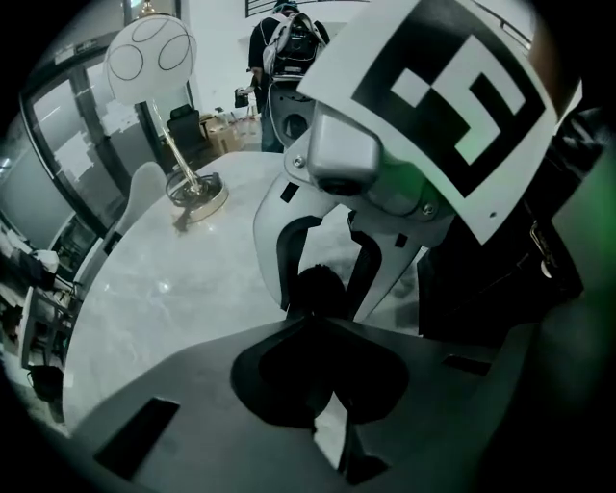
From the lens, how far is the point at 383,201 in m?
0.075

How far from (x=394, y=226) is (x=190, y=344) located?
0.856 ft

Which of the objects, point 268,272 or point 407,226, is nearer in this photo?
point 407,226

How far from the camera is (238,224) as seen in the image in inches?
9.94

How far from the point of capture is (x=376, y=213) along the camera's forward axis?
90mm

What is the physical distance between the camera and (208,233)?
0.238 metres

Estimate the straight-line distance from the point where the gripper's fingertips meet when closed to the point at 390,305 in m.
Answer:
0.129

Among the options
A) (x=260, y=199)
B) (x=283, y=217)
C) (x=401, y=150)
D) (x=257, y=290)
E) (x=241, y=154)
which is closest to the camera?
(x=401, y=150)

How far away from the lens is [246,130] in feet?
7.356

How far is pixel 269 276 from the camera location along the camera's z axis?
0.398 ft

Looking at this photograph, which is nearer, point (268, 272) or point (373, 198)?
point (373, 198)

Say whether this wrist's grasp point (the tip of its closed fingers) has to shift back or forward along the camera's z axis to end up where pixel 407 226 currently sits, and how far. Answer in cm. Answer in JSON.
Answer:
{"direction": "back", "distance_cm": 2.2}

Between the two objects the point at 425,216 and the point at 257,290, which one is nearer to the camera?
the point at 425,216

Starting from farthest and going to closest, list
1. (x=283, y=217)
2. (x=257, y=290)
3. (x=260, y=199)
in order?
(x=260, y=199)
(x=257, y=290)
(x=283, y=217)

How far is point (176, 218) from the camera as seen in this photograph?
8.89 inches

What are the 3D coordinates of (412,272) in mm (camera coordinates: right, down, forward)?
(168, 45, 213)

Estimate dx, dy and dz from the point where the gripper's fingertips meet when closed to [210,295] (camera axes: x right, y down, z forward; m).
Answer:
(-0.152, 0.016, 0.067)

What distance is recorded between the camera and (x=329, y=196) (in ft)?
0.310

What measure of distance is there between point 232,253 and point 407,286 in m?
0.282

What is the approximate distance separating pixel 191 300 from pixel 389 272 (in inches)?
9.85

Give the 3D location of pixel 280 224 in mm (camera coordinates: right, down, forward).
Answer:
(-23, -16, 105)

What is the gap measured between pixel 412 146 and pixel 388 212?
43mm

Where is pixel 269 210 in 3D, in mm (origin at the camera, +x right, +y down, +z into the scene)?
(-31, -26, 103)

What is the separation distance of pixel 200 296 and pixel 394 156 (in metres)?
0.254

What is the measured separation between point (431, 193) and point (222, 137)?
2.836 m

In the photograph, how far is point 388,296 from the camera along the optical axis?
0.190 meters

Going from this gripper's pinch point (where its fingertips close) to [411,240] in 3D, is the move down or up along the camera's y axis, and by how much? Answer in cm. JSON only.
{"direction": "up", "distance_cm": 5.8}
